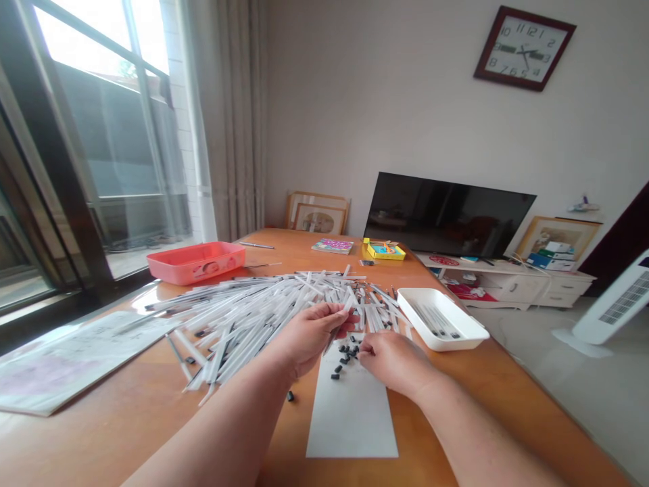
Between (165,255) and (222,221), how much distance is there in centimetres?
61.6

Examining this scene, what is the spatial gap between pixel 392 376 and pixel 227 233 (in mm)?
1245

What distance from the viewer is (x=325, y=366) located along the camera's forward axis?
342mm

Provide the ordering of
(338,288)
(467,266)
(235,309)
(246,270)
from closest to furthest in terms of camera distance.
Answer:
(235,309) < (338,288) < (246,270) < (467,266)

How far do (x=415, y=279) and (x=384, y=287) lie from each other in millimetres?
165

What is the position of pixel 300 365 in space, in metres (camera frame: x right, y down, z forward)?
(-0.027, 0.191, 0.256)

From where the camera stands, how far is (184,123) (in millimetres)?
1426

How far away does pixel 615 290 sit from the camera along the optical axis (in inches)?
47.88

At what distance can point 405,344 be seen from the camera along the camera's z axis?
29.2cm

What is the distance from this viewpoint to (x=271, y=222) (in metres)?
1.888

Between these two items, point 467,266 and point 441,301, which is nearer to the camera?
point 441,301

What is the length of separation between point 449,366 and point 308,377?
246mm

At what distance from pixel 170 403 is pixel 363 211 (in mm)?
1530

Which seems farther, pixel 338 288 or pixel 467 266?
pixel 467 266

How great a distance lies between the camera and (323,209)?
1.865 m

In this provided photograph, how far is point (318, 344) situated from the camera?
26.9 cm

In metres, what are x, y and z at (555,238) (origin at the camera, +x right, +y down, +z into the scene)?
(2.454, -0.077, 1.932)

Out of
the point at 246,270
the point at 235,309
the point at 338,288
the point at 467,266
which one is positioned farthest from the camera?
the point at 467,266

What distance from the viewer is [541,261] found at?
180.6 centimetres

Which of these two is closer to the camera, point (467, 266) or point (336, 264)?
point (336, 264)

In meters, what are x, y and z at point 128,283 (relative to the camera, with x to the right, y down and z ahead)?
(-0.815, 0.231, 1.063)

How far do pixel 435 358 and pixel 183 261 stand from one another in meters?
0.739

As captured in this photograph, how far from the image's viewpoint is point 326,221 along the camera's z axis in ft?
6.187
